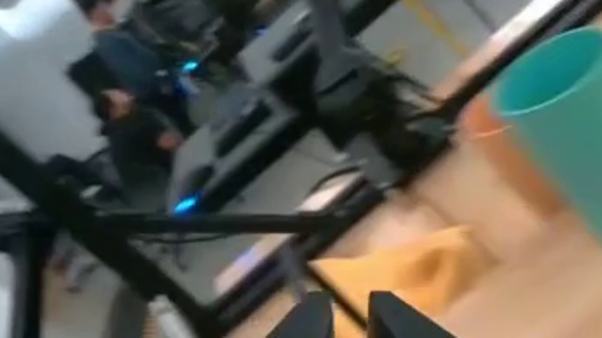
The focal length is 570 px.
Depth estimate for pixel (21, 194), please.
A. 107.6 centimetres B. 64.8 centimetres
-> B
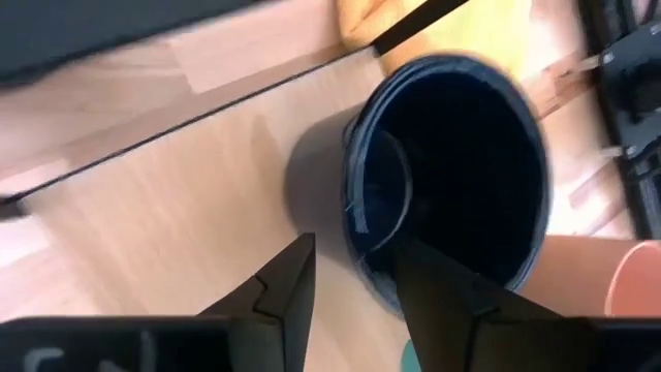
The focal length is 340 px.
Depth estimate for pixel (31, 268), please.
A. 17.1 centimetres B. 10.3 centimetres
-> A
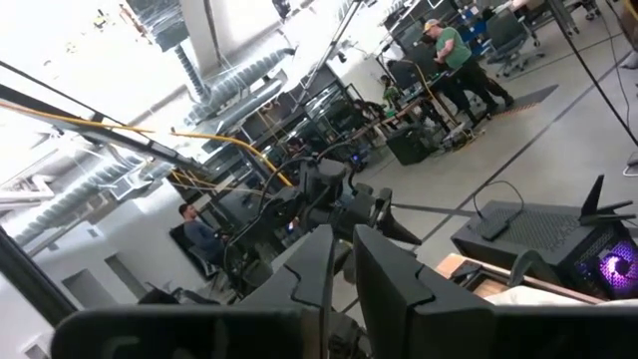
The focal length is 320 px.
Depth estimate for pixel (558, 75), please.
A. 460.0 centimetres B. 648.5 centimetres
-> A
